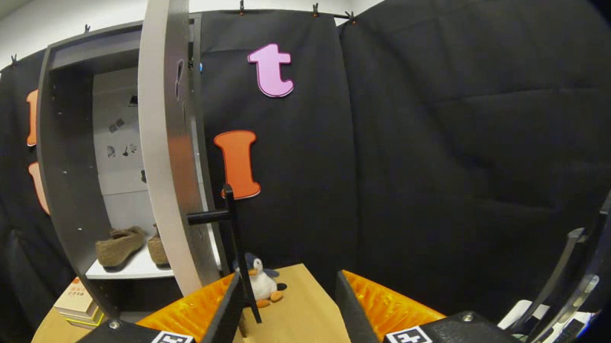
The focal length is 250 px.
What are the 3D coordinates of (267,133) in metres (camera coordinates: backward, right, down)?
(-1.118, -0.169, -0.198)

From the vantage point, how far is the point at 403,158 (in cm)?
104.1

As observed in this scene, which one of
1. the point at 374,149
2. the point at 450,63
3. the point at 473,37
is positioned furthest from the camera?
the point at 374,149

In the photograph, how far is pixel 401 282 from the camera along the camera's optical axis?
1.10m

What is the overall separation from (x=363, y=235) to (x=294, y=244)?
0.39 metres

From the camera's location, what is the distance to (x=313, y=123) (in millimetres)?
1180

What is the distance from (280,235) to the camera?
119.4cm

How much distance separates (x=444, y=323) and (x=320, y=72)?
1265 mm

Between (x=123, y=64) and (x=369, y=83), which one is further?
(x=369, y=83)

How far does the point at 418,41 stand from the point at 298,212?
1053mm

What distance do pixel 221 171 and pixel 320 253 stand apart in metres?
0.70

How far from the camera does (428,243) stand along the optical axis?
957 millimetres

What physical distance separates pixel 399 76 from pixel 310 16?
63.4 centimetres

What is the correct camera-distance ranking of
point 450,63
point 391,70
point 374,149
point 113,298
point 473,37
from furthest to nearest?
point 374,149 → point 391,70 → point 450,63 → point 473,37 → point 113,298

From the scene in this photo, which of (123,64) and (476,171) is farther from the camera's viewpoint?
(476,171)

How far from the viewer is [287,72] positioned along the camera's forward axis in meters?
1.11

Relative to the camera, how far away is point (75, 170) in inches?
17.61

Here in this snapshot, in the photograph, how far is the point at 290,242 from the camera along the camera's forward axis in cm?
121.2

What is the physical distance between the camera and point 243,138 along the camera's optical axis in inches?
42.73

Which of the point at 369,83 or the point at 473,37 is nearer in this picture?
the point at 473,37

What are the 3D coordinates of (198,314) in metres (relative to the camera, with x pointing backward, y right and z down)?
(-0.093, -0.049, 0.078)

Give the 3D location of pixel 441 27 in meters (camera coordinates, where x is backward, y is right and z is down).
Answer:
(-0.714, 0.543, -0.637)

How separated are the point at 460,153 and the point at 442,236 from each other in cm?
39.1
